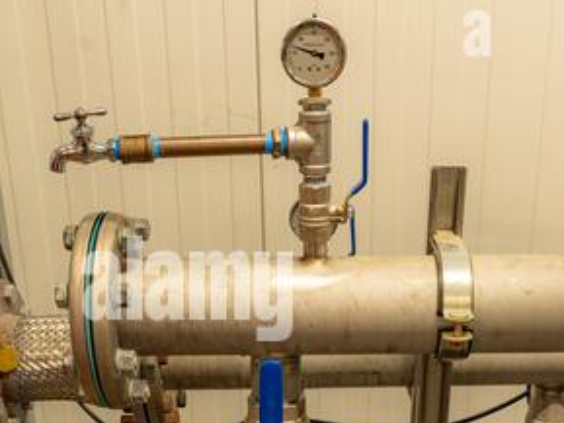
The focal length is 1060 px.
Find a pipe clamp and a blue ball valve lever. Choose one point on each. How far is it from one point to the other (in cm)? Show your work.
Pipe clamp: at (453, 297), depth: about 118.7 cm
Blue ball valve lever: at (272, 400), depth: about 121.1 cm
Gap across the image: about 23.2 cm
Depth gap = 121.1 - 118.7 = 2.4 cm
Total distance = sqrt(gap across the image^2 + depth gap^2) = sqrt(23.2^2 + 2.4^2) = 23.3 cm
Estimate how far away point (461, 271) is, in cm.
119.6
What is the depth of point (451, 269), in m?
1.20
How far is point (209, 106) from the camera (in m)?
1.68
